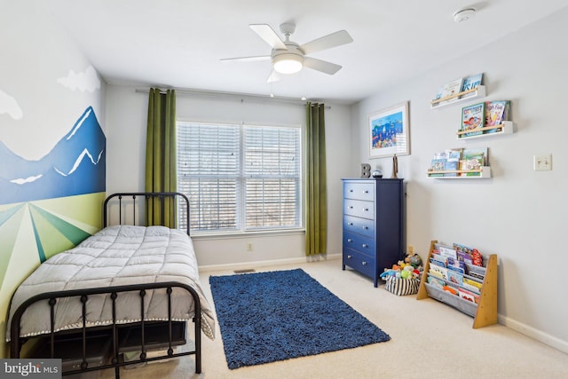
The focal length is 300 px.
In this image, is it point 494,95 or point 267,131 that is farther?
point 267,131

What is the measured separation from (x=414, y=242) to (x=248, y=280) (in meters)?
1.95

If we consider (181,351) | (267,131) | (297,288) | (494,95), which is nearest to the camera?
(181,351)

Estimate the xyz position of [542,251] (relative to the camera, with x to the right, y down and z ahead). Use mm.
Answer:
(1872, 450, 2180)

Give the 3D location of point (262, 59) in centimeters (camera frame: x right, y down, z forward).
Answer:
(-17, -99, 229)

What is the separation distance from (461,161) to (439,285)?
3.82ft

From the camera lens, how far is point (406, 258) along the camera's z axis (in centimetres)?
338

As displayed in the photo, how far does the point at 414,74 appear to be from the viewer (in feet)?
10.8

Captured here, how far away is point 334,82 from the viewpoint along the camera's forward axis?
11.8ft

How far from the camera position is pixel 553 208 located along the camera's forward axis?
211 centimetres

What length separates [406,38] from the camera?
250cm

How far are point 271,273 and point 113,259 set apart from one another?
206 cm

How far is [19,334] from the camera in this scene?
4.87 feet

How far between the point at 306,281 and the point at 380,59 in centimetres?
248

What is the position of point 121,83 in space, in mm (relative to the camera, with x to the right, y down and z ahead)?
(-1933, -1253, 3574)

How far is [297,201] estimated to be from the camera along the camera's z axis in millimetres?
4422

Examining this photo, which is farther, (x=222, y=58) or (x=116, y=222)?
(x=116, y=222)

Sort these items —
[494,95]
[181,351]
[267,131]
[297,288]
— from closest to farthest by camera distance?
[181,351] < [494,95] < [297,288] < [267,131]

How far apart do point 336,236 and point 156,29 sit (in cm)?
345

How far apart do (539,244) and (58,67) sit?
3769 millimetres

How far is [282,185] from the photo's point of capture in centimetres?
435

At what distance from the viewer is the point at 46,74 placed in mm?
2051
